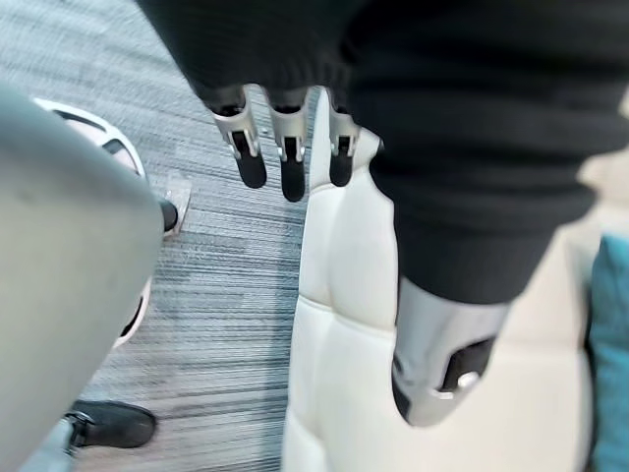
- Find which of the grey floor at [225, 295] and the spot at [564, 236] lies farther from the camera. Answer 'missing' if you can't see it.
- the grey floor at [225, 295]
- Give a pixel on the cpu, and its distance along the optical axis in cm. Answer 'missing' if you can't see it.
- missing
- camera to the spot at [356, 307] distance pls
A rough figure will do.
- around 35 centimeters
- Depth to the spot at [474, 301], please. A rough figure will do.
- around 6 centimeters
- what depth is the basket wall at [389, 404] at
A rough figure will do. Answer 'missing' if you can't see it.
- missing
